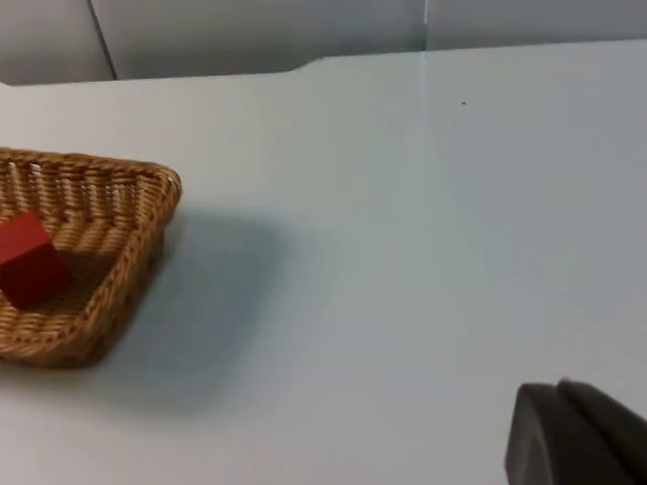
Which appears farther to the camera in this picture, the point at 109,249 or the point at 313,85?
the point at 313,85

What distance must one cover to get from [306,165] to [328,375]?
0.835ft

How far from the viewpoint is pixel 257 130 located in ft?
2.229

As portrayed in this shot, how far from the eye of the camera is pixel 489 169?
60.4 centimetres

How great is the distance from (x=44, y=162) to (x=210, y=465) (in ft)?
1.020

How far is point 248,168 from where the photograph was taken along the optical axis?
63.4 cm

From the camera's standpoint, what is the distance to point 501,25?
2.585 ft

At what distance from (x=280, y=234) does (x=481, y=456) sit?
0.261 meters

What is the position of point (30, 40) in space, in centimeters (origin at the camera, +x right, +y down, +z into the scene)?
(-38.2, -28.8, 81.5)

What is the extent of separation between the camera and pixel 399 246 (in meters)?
0.541

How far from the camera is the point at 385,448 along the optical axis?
412 millimetres

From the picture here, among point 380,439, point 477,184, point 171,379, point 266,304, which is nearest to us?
point 380,439

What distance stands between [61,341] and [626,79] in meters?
0.638

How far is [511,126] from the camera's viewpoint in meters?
0.648

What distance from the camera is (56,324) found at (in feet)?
1.605

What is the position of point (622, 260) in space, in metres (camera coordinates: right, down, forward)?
(0.246, 0.000, 0.510)

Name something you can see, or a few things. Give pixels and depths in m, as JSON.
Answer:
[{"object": "cube", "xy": [30, 261], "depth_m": 0.487}]

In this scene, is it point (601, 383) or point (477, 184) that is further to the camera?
point (477, 184)
